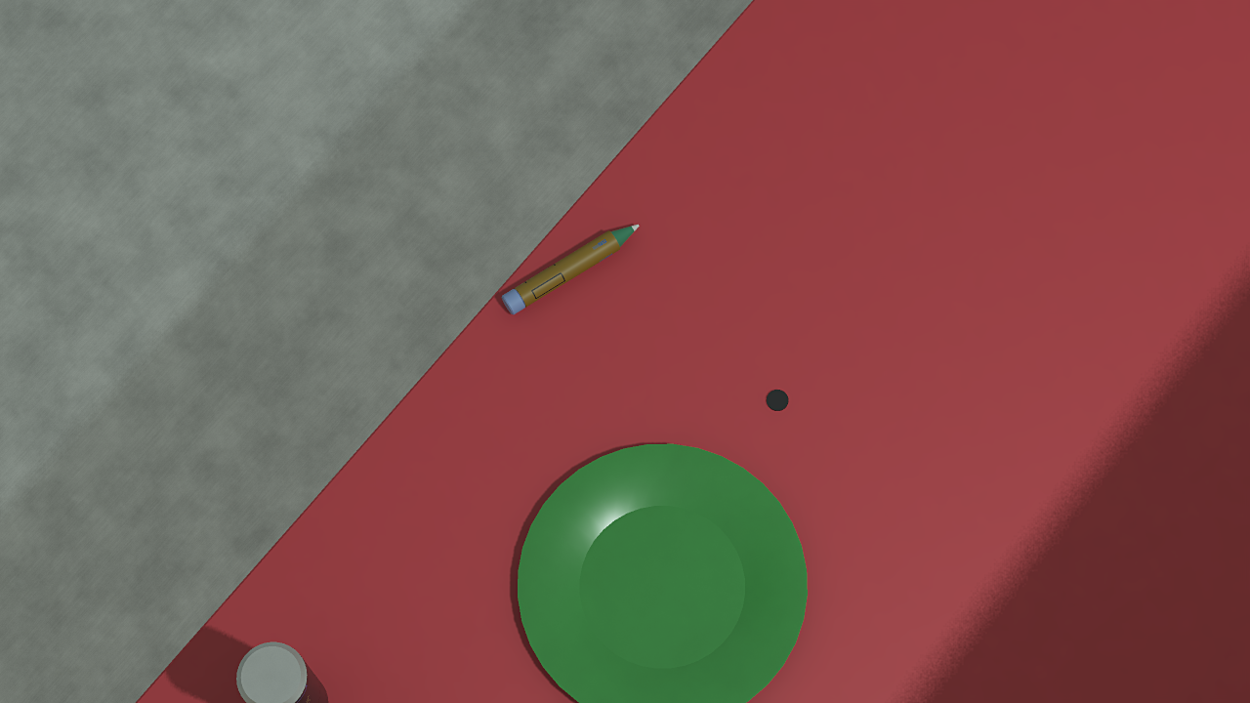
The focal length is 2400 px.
**Question:** Estimate the distance between the camera and the marker at pixel 566,268. Use m. Number only.
**Answer:** 2.02

**Question:** What's the distance to the plate at pixel 662,580 from the camera position (m)? Number only.
**Answer:** 1.95

**Question:** What is the distance between the camera and the coin at pixel 777,400 (m)? Number only.
**Answer:** 2.00

**Question:** How long would a straight line from the marker at pixel 566,268 to the plate at pixel 662,580 be (m)? Number only.
**Answer:** 0.28

**Question:** Looking at this photo, is the point at 233,391 or the point at 508,665 farther from where the picture was taken?
**Answer:** point at 233,391

**Question:** How far into the scene is the point at 654,516, counting from the camera (m)? Number only.
**Answer:** 1.97

**Question:** Please report the distance between the lens and the point at 580,471. Use m. Number only.
**Answer:** 1.97

